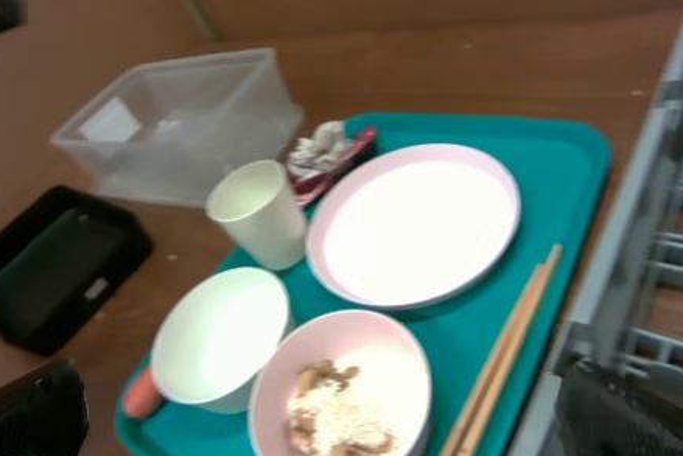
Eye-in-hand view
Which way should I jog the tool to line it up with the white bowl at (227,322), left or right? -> left
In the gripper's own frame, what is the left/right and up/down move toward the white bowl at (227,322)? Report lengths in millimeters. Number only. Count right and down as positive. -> -84, 207
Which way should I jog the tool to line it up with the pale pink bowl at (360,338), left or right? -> right
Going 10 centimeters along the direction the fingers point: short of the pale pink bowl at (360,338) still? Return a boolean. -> true
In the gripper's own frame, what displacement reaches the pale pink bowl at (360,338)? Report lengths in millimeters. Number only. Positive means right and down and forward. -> 26, 166, 216
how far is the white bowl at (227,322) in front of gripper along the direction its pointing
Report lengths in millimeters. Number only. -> 285
